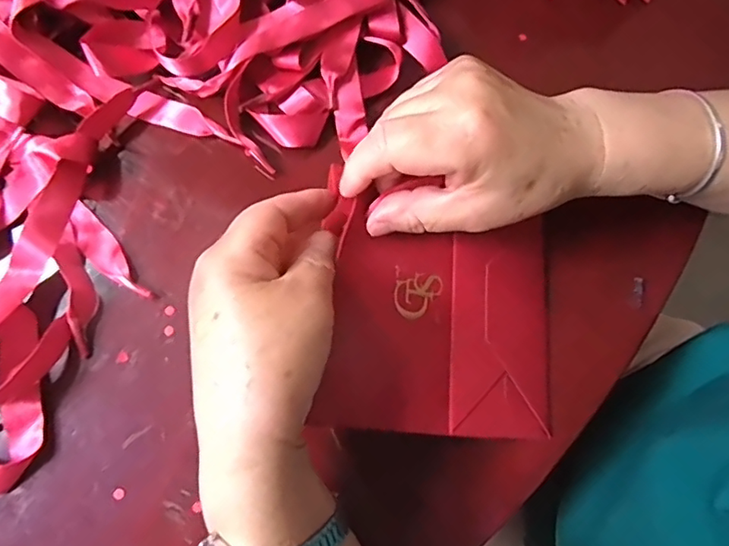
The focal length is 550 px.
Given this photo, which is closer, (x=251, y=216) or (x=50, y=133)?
(x=251, y=216)

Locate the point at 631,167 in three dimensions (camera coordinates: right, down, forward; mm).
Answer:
(127, -50, 259)

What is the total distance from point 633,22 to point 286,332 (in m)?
0.364

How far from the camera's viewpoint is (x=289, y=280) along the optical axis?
232 millimetres

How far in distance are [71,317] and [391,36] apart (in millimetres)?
263

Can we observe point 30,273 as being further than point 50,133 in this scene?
No

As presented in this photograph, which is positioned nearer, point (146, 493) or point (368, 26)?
point (146, 493)

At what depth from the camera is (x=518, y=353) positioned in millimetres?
307

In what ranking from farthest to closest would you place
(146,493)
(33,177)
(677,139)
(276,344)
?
(33,177) > (146,493) > (677,139) > (276,344)

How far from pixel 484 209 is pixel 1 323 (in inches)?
10.30

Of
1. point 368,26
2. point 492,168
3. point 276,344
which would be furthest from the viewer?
point 368,26

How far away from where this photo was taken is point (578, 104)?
263 millimetres

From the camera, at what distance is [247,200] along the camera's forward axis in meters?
0.343

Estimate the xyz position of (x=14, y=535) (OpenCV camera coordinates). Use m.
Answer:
(-0.178, 0.134, 0.287)

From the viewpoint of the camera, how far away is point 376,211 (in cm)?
26.6

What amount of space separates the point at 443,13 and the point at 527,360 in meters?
0.273

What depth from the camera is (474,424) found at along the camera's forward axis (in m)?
0.285

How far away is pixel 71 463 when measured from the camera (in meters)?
0.299

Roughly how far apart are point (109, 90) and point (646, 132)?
1.043ft

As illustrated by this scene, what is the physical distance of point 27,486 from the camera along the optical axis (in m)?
0.295

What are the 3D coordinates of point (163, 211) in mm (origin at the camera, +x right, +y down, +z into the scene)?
(-124, -38, 337)

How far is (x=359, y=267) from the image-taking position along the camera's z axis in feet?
0.892

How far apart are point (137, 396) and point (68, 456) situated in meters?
0.046
